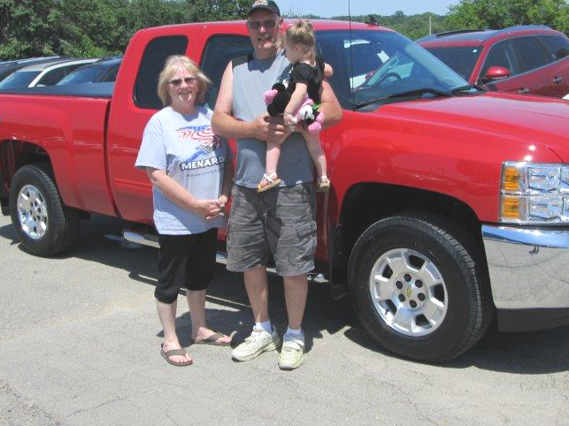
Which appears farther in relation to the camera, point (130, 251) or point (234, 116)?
point (130, 251)

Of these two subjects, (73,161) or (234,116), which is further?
(73,161)

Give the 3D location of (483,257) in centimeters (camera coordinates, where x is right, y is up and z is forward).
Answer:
(105, -24, 393)

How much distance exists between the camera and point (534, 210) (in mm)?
3666

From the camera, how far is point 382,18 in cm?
597

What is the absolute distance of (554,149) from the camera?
12.0 feet

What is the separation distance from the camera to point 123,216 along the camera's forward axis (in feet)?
18.9

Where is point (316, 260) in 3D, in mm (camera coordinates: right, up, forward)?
(200, -297, 4664)

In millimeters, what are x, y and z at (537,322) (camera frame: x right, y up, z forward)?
(1300, -560, 3840)

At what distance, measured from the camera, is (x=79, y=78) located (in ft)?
45.4

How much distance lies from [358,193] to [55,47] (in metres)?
45.9

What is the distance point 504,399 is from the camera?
383 cm

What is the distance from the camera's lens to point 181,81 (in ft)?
13.8

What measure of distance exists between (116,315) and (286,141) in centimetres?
209

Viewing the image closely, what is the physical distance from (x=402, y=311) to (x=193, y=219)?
1303mm

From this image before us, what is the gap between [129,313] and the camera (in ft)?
17.5

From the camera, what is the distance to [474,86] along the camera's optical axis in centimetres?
520

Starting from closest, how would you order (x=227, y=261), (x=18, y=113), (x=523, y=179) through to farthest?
(x=523, y=179) → (x=227, y=261) → (x=18, y=113)

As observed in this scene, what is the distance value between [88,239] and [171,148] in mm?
3589

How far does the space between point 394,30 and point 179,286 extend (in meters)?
2.59

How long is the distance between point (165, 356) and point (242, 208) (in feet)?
3.48

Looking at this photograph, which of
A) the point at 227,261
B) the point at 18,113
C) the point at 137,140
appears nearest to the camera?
the point at 227,261

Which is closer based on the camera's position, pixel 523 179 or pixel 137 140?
pixel 523 179
